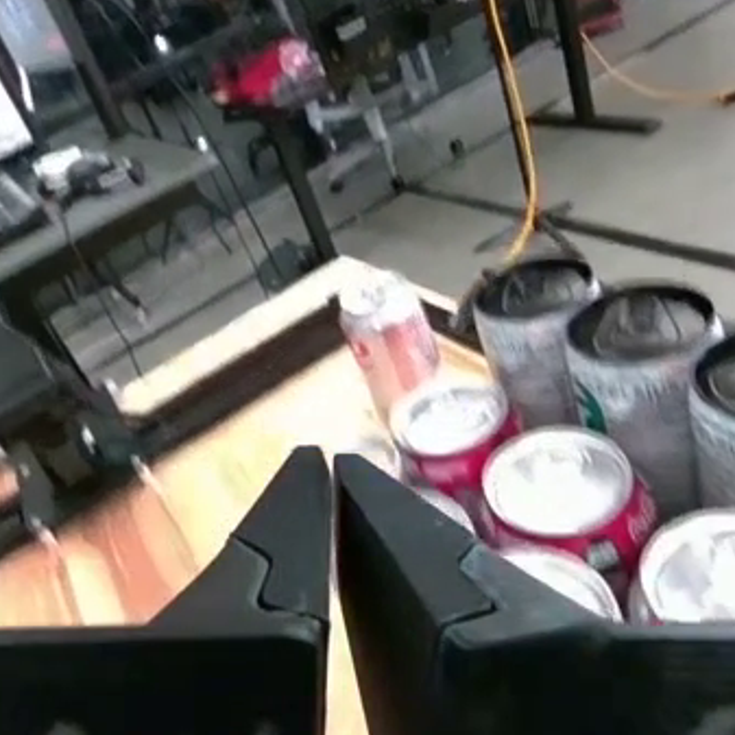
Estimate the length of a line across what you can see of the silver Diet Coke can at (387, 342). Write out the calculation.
Physical size ≈ 6.1 cm
Edges: (356, 356), (428, 326)
Size in the image = √((428 - 356)² + (356 - 326)²) = 78 px
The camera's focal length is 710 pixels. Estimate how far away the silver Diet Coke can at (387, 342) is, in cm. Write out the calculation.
Depth = focal length × physical size / size in the image = 710 × 6.1 / 78 = 55.5 cm
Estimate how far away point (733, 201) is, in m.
2.264
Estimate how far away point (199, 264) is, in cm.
356.1
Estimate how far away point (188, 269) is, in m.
3.554
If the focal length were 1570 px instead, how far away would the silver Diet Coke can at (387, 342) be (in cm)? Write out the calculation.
Depth = focal length × physical size / size in the image = 1570 × 6.1 / 78 = 122.8 cm
